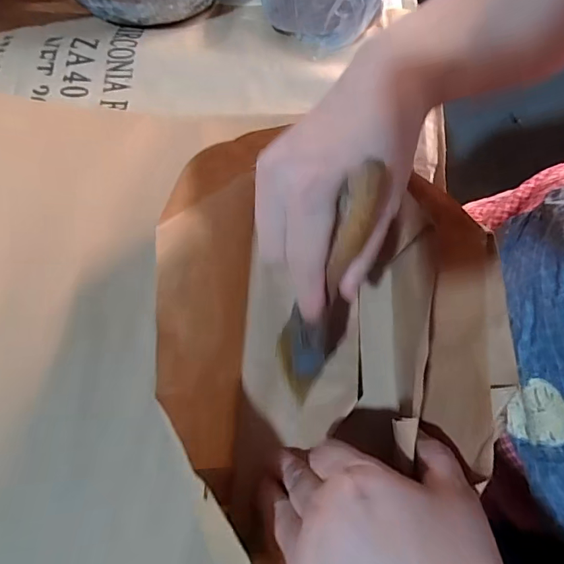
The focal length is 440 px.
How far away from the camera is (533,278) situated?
0.295m

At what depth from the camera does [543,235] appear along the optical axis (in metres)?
0.300

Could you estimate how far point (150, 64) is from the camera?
41.6 cm

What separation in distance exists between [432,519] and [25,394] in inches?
10.13

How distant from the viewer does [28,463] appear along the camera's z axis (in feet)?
0.974

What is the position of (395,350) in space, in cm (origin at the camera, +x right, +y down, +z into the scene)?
(7.7, 4.3, 29.4)

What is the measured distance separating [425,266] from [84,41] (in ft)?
1.342

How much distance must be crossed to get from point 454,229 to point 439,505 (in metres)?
0.147

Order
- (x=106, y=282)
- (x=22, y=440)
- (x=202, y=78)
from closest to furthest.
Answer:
(x=22, y=440), (x=106, y=282), (x=202, y=78)

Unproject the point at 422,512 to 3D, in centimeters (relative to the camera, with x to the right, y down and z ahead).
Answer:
(6.0, 9.3, 19.2)

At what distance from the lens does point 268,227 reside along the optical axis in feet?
0.677

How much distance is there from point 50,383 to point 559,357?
32.8cm

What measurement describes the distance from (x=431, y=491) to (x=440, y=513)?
0.011 m

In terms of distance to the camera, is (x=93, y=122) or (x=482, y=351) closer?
(x=482, y=351)

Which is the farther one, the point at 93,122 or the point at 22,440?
the point at 93,122

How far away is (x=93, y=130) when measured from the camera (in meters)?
0.361

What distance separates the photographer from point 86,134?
1.179ft

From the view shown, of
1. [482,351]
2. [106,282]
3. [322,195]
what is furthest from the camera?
[106,282]

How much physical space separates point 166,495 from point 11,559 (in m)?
0.079

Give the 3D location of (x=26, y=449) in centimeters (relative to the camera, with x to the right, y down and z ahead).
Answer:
(-15.1, 9.6, 30.0)

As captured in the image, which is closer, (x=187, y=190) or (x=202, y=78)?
(x=187, y=190)

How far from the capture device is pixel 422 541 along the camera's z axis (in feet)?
0.606

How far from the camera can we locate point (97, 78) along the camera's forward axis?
42.4 centimetres
